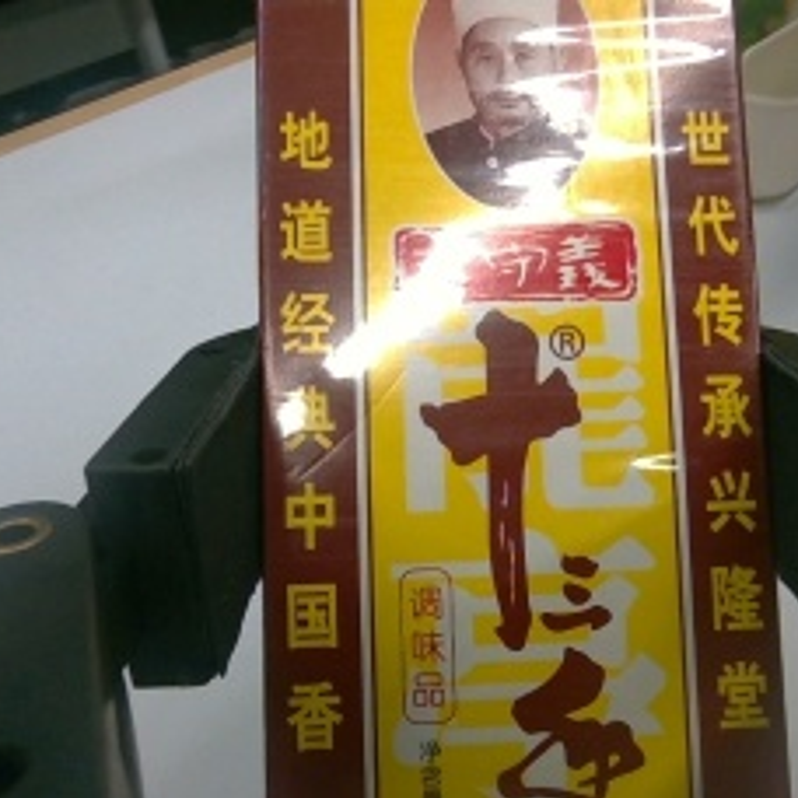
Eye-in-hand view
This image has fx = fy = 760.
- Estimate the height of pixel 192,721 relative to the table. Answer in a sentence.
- Pixel 192,721 is 0.0 centimetres above the table.
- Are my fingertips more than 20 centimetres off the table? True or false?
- false
